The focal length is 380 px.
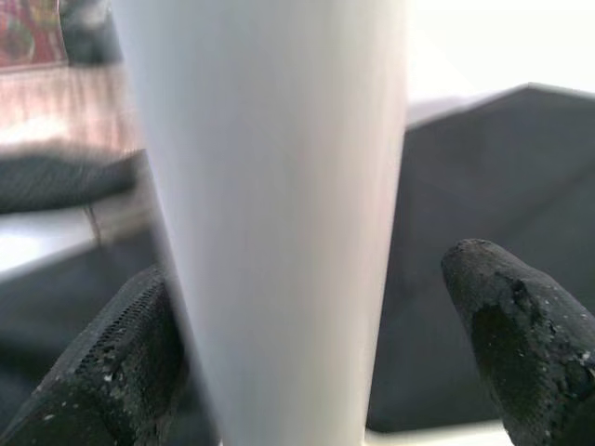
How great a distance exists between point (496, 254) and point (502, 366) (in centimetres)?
2.5

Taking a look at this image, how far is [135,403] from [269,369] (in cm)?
2.3

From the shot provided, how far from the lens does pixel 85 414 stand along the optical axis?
5.6 cm

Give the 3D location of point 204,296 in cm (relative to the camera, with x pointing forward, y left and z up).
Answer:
(6.4, 1.6, -1.3)

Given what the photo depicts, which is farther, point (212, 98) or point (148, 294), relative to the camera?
point (148, 294)

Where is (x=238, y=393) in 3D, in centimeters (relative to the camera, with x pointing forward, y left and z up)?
(6.9, 1.1, -3.2)

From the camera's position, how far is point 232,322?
0.207 feet

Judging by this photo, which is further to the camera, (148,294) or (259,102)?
(148,294)

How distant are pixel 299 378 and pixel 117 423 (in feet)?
0.098

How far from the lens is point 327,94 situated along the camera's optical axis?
0.051m

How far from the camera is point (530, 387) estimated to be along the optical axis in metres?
0.061

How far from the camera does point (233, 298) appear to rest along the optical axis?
0.061 meters

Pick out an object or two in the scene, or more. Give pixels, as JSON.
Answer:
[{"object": "leg", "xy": [271, 214]}]

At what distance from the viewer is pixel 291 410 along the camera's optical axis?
69 millimetres

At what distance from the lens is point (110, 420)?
58 mm

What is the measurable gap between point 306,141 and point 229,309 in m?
0.030

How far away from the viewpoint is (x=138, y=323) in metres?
0.066
